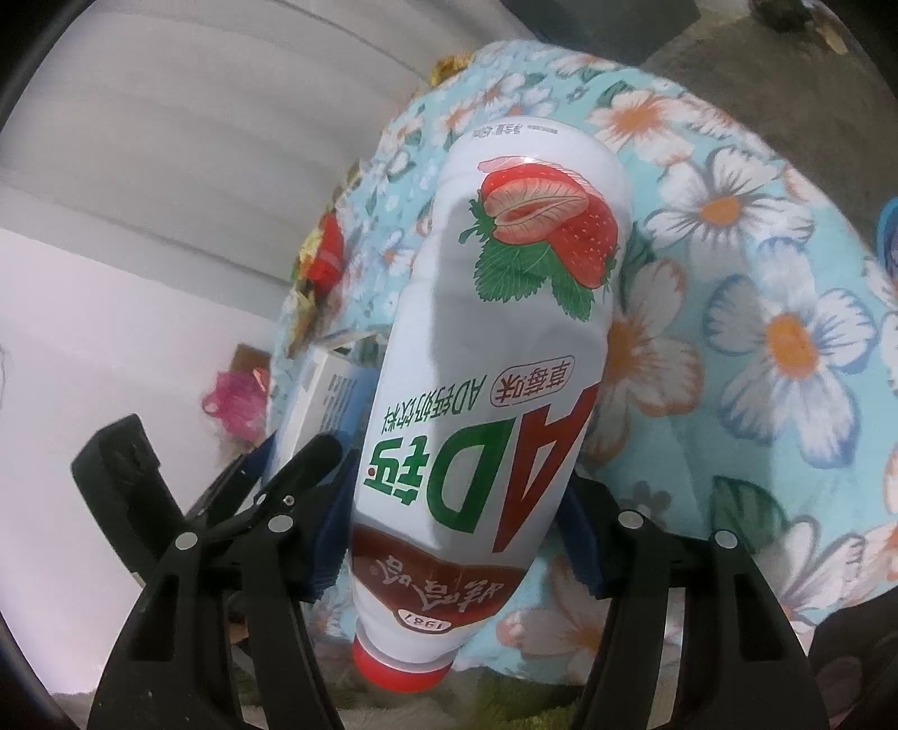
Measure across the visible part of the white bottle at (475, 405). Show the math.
Real size ≈ 5.7 cm
Edge pixels: (378, 380), (585, 433)
Size in the image = √((585 − 378)² + (433 − 380)²) = 214 px
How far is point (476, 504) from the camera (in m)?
0.079
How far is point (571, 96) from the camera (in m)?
0.191
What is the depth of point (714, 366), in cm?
10.8
